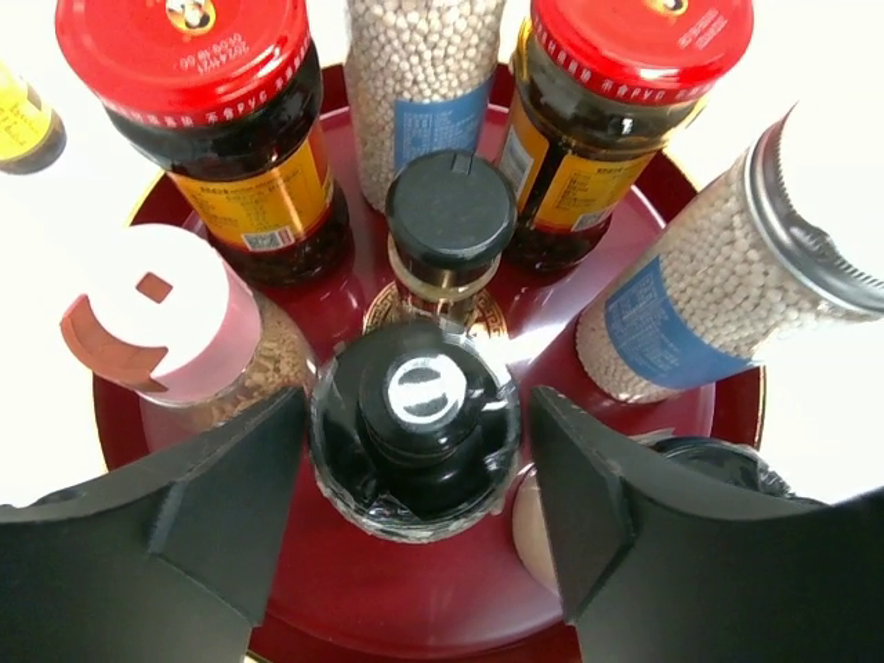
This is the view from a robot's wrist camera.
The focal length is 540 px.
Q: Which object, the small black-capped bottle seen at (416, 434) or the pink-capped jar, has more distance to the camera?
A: the pink-capped jar
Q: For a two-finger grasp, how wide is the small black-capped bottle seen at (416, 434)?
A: 0.05 meters
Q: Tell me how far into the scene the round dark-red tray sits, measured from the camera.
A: 0.23 meters
